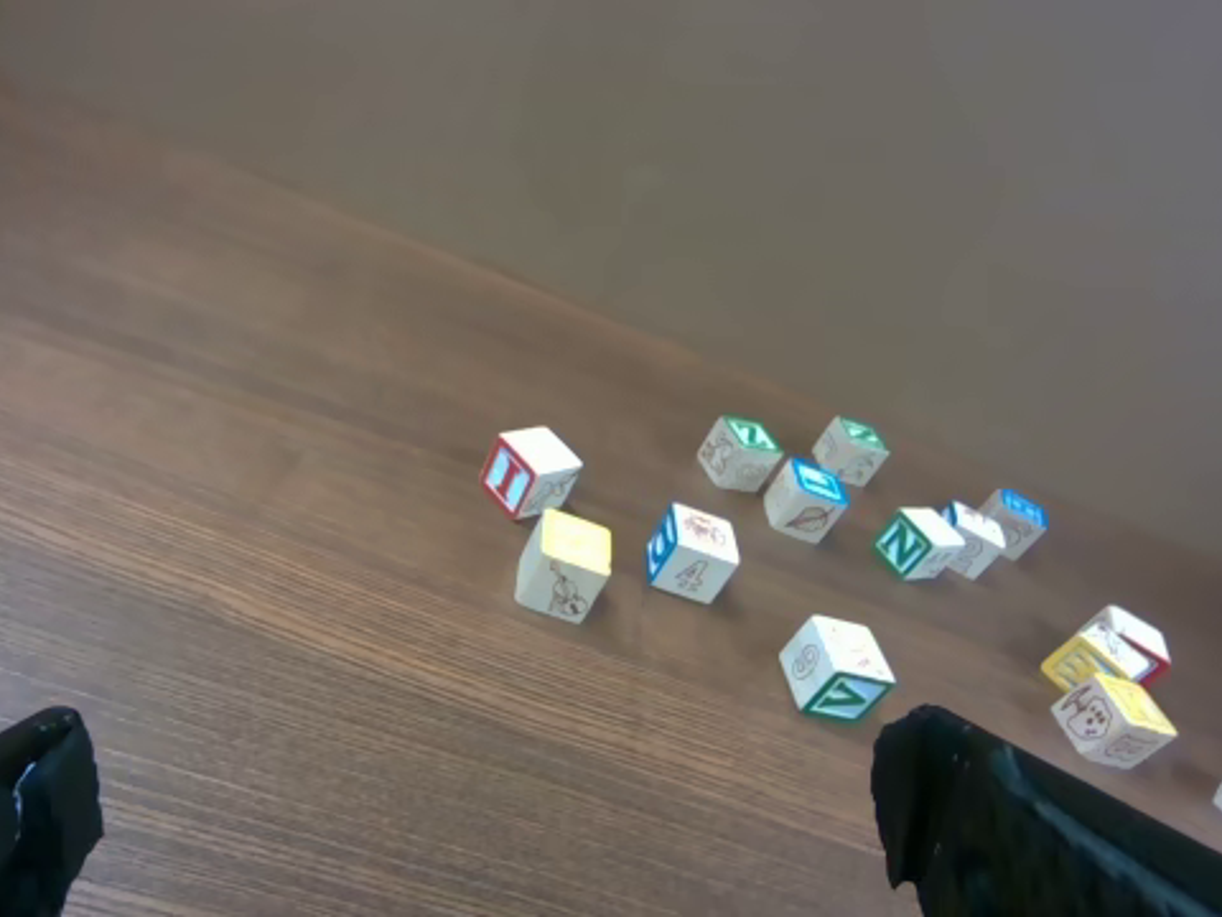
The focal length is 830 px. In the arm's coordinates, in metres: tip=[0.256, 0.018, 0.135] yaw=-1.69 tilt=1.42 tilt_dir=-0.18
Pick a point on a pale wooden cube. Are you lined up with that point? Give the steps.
Pale wooden cube: pixel (563, 569)
Spot straight below the gripper: below the picture
Error right in the picture ≈ 0.071 m
Error up in the picture ≈ 0.181 m
Picture right, in the arm's axes = (cos(yaw), sin(yaw)) = (cos(-1.69), sin(-1.69)) = (-0.119, -0.993)
Picture up, in the arm's axes = (-sin(yaw), cos(yaw)) = (0.993, -0.119)
Move = error right × picture right + error up × picture up = 0.071 × (-0.119, -0.993) + 0.181 × (0.993, -0.119) = (0.171, -0.092) m
Goal = tip + move = (0.256, 0.018) + (0.171, -0.092) = (0.427, -0.074) m
Distance to move = √(0.171² + (-0.092)²) = 0.194 m
Lined up (within 0.02 m)? 0.194 ≥ 0.02, so no
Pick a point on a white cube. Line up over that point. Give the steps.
White cube: pixel (693, 559)
Spot straight below the gripper: below the picture
Error right in the picture ≈ 0.137 m
Error up in the picture ≈ 0.215 m
Picture right, in the arm's axes = (cos(yaw), sin(yaw)) = (cos(-1.69), sin(-1.69)) = (-0.119, -0.993)
Picture up, in the arm's axes = (-sin(yaw), cos(yaw)) = (0.993, -0.119)
Move = error right × picture right + error up × picture up = 0.137 × (-0.119, -0.993) + 0.215 × (0.993, -0.119) = (0.197, -0.162) m
Goal = tip + move = (0.256, 0.018) + (0.197, -0.162) = (0.453, -0.144) m
Distance to move = √(0.197² + (-0.162)²) = 0.255 m
Already lined up (within 0.02 m)? 0.255 ≥ 0.02, so no
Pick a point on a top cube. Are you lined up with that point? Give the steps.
Top cube: pixel (530, 472)
Spot straight below the gripper: below the picture
Error right in the picture ≈ 0.058 m
Error up in the picture ≈ 0.238 m
Picture right, in the arm's axes = (cos(yaw), sin(yaw)) = (cos(-1.69), sin(-1.69)) = (-0.119, -0.993)
Picture up, in the arm's axes = (-sin(yaw), cos(yaw)) = (0.993, -0.119)
Move = error right × picture right + error up × picture up = 0.058 × (-0.119, -0.993) + 0.238 × (0.993, -0.119) = (0.229, -0.086) m
Goal = tip + move = (0.256, 0.018) + (0.229, -0.086) = (0.485, -0.068) m
Distance to move = √(0.229² + (-0.086)²) = 0.245 m
Lined up (within 0.02 m)? 0.245 ≥ 0.02, so no
